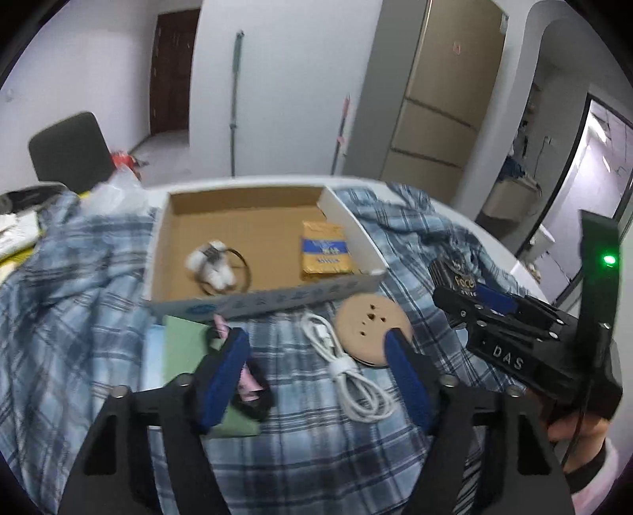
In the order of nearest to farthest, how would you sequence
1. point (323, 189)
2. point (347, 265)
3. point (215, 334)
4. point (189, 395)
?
point (189, 395) → point (215, 334) → point (347, 265) → point (323, 189)

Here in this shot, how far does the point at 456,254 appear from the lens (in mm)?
332

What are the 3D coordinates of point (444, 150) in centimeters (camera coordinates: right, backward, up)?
(63.0, -97.7, 57.6)

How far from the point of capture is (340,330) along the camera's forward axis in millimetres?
217

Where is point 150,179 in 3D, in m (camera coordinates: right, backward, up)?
(-1.611, -1.852, 0.853)

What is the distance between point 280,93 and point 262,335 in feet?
4.263

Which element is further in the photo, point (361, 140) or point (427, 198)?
point (361, 140)

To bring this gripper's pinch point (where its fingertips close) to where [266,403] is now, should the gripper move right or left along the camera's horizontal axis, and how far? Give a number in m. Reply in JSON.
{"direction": "left", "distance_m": 0.035}

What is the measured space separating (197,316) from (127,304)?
0.091 m

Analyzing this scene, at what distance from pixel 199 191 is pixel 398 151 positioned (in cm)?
94.7

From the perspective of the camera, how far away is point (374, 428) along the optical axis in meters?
0.164

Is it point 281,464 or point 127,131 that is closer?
point 281,464

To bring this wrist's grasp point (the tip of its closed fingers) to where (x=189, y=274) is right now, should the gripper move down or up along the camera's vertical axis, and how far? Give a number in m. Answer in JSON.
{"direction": "up", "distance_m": 0.027}

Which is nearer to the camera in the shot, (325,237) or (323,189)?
(325,237)

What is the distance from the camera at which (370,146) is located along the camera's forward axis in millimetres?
1125

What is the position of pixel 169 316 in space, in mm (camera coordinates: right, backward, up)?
(-126, -180, -42)

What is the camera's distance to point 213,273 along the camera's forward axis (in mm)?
229

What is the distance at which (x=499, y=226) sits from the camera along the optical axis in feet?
7.053

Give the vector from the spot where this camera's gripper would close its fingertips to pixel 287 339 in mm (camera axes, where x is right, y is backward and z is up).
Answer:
(-26, -82, -30)

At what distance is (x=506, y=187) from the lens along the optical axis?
1.350m

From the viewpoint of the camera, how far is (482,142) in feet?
3.613

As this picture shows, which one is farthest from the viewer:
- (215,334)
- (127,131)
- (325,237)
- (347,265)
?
(127,131)

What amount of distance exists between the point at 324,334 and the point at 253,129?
1.293 meters

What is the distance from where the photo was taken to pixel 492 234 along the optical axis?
223.8 cm

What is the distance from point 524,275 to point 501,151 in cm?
131.0

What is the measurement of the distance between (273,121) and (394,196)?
3.277ft

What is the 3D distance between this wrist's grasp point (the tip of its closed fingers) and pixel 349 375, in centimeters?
8.2
